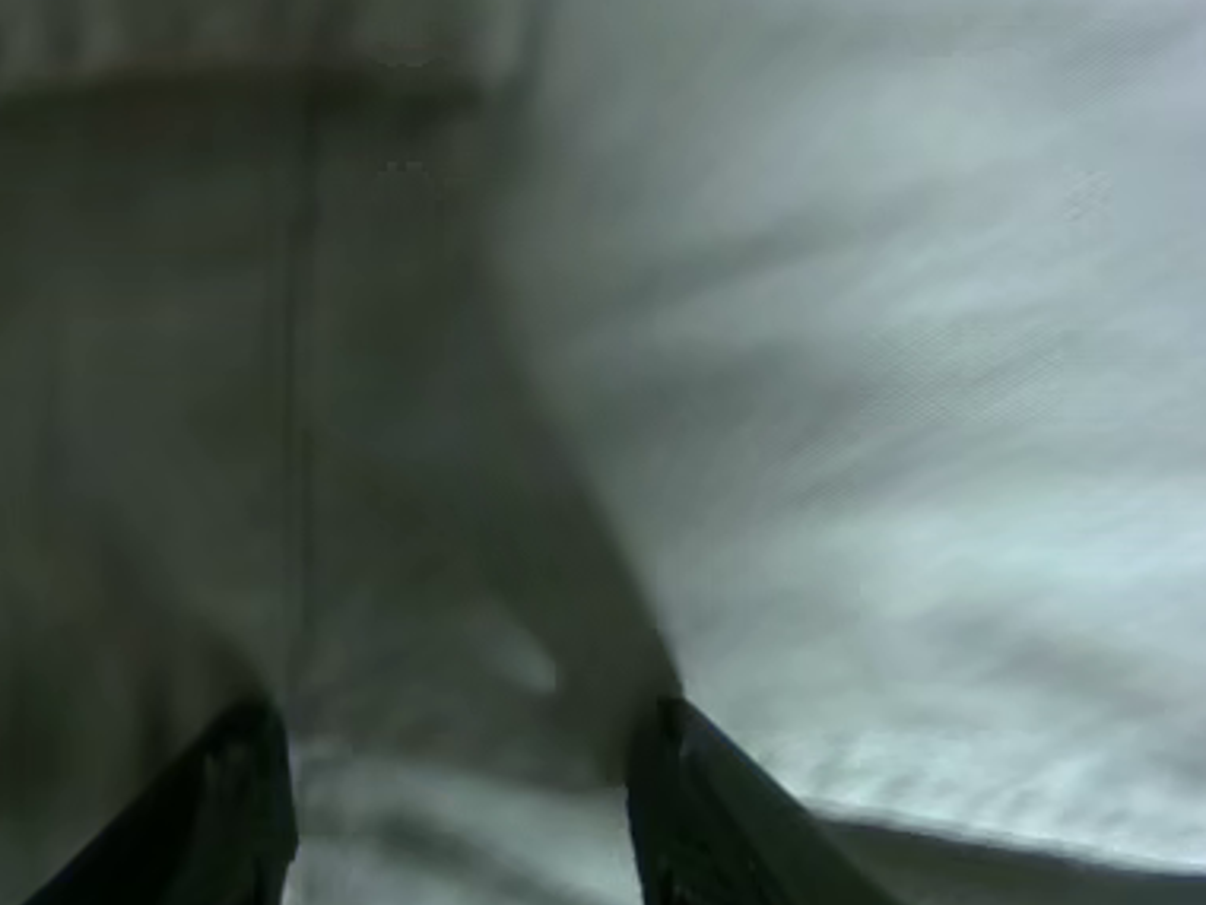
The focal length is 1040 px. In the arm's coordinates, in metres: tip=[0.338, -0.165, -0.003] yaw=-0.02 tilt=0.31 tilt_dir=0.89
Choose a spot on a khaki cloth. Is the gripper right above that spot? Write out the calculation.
Khaki cloth: at (388, 452)
Spot straight below the gripper: (437, 710)
Gap right in the picture ≈ -0.005 m
Gap up in the picture ≈ 0.027 m
Picture right, in the arm's axes = (cos(yaw), sin(yaw)) = (cos(-0.02), sin(-0.02)) = (1.000, -0.020)
Picture up, in the arm's axes = (-sin(yaw), cos(yaw)) = (0.020, 1.000)
Move = gap right × picture right + gap up × picture up = -0.005 × (1.000, -0.020) + 0.027 × (0.020, 1.000) = (-0.004, 0.027) m
Target = tip + move = (0.338, -0.165) + (-0.004, 0.027) = (0.334, -0.138) m
Distance to move = √((-0.004)² + 0.027²) = 0.027 m
Lined up (within 0.02 m)? 0.027 ≥ 0.02, so no
